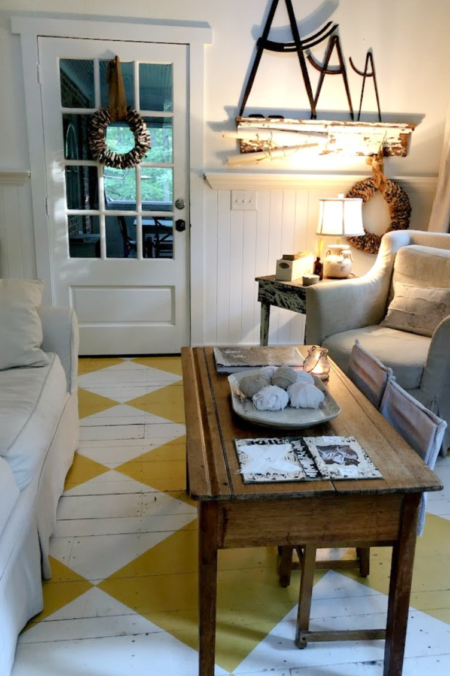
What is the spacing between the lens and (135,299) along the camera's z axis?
3.64 meters

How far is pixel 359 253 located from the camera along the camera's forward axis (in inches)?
148

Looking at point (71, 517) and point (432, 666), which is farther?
point (71, 517)

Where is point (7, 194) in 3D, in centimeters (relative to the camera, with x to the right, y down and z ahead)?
(-131, -86, 337)

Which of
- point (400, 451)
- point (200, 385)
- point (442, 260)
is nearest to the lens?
point (400, 451)

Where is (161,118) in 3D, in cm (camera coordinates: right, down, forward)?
(-38, -133, 340)

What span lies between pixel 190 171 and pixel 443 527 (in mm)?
2474

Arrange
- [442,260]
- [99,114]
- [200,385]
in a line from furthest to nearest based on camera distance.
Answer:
[99,114], [442,260], [200,385]

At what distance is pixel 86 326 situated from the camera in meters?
3.65

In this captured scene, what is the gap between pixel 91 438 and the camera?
255cm

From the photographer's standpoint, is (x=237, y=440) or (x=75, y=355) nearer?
(x=237, y=440)

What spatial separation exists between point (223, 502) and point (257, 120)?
2.75 m

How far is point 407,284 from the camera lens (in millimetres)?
2822

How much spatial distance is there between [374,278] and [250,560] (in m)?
1.71

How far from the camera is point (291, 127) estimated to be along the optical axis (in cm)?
343

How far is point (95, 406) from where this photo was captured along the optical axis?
115 inches

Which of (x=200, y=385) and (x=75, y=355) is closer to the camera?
(x=200, y=385)

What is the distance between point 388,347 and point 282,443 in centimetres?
131

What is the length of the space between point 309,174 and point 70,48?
5.26ft

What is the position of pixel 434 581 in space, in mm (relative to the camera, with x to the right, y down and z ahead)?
(639, 740, 1702)

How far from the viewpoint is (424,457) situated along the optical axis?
131 cm

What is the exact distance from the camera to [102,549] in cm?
181

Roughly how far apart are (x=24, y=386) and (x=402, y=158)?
286cm
